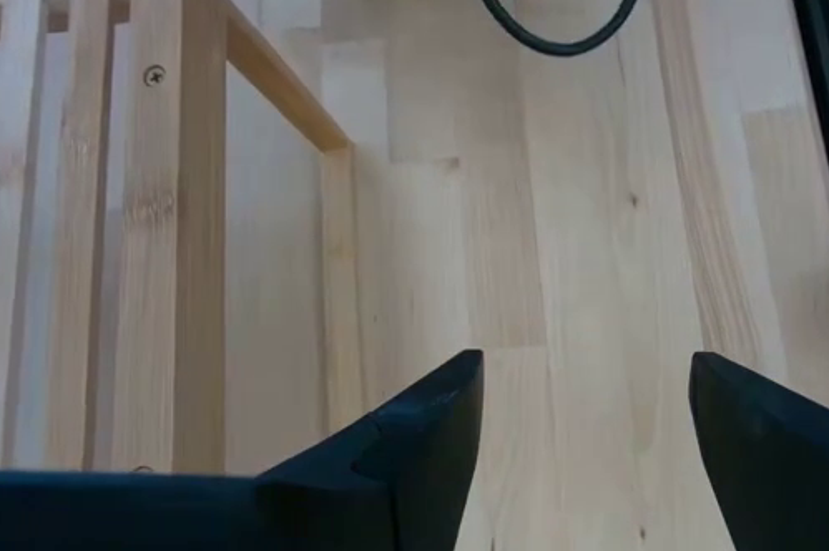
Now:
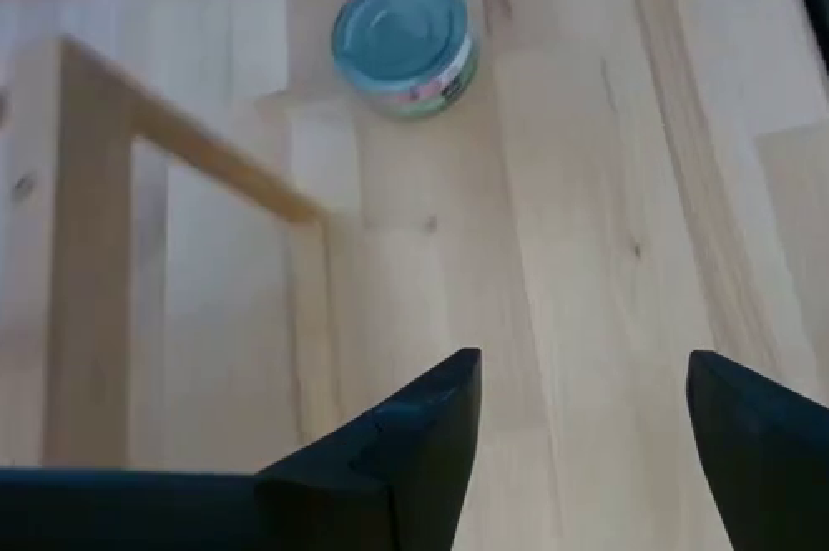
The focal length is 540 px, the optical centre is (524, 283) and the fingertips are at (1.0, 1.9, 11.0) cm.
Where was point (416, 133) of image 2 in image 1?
[441, 81]
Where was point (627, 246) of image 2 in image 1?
[626, 197]
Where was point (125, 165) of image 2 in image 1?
[224, 72]
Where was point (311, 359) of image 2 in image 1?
[336, 277]
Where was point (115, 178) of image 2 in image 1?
[217, 82]
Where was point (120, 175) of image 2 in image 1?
[220, 80]
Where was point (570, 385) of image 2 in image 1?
[569, 314]
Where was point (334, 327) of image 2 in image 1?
[358, 249]
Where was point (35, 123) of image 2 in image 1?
[161, 23]
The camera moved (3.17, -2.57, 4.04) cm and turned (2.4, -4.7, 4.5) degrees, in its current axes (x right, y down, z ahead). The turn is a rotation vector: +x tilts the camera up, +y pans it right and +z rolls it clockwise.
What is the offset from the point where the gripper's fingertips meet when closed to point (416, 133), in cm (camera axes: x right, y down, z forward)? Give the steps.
Same point in image 1: (441, 81)
Lens distortion: small
With the camera's turn undone = (441, 81) rotated by (-2.4, 4.7, -4.5) degrees = (472, 113)
Disparity in x = 472 - 416 = 56 px
Pixels from centre = 472 - 524 = -52 px
Depth = (focal length × move right - pixels from centre × move ahead) / disparity = (540 × 3.17 - (-52) × 4.04) / 56 = (1711.8 - (-210.08)) / 56 = 1921.88 / 56 = 34.3 cm
Right of the camera = (x - centre x) × depth / focal length = (416 - 524) × 34.3 / 540 = -6.9 cm
Down from the camera = (y - centre y) × depth / focal length = (133 - 283) × 34.3 / 540 = -9.5 cm
Offset = (right, down, depth) - fingertips = (-6.9, -9.5, 34.3) - (1.0, 1.9, 11.0) = (-7.9, -11.4, 23.3) cm
Would the fingertips close on that exact spot? no
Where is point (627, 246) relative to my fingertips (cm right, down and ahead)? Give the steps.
Same point in image 1: (626, 197)
Lens distortion: small
With the camera's turn undone = (626, 197) rotated by (-2.4, 4.7, -4.5) degrees = (666, 209)
Disparity in x = 666 - 627 = 39 px
Pixels from centre = 666 - 524 = 142 px
Depth = (focal length × move right - pixels from centre × move ahead) / disparity = (540 × 3.17 - 142 × 4.04) / 39 = (1711.8 - 573.68) / 39 = 1138.12 / 39 = 29.2 cm
Right of the camera = (x - centre x) × depth / focal length = (627 - 524) × 29.2 / 540 = 5.6 cm
Down from the camera = (y - centre y) × depth / focal length = (246 - 283) × 29.2 / 540 = -2.0 cm
Offset = (right, down, depth) - fingertips = (5.6, -2.0, 29.2) - (1.0, 1.9, 11.0) = (4.6, -3.9, 18.2) cm
Would the fingertips close on that exact spot? no
